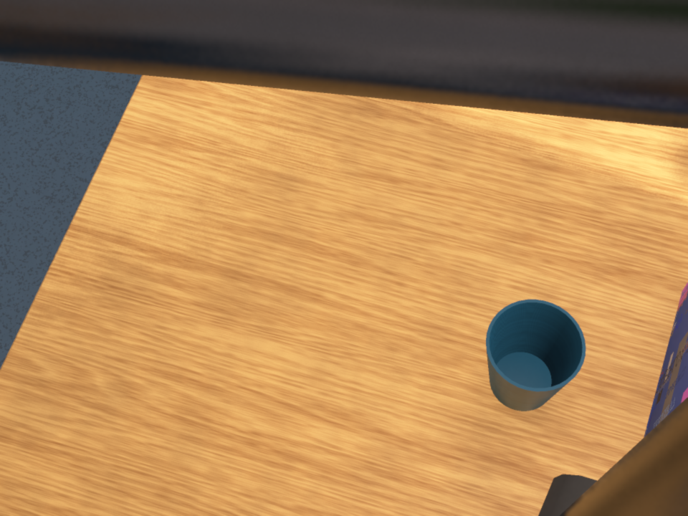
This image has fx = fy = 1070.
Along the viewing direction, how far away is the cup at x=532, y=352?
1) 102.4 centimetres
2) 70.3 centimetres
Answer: 1)
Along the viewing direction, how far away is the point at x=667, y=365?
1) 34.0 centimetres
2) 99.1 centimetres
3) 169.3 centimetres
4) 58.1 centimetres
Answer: 2)
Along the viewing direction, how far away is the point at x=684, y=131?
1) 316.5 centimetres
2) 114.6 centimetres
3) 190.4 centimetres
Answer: 2)
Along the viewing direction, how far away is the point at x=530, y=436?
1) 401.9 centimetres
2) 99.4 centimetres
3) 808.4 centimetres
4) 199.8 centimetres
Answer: 2)
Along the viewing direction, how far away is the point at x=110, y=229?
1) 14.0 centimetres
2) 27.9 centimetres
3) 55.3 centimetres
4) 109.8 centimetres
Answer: 4)
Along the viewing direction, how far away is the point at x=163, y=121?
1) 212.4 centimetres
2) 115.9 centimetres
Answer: 2)
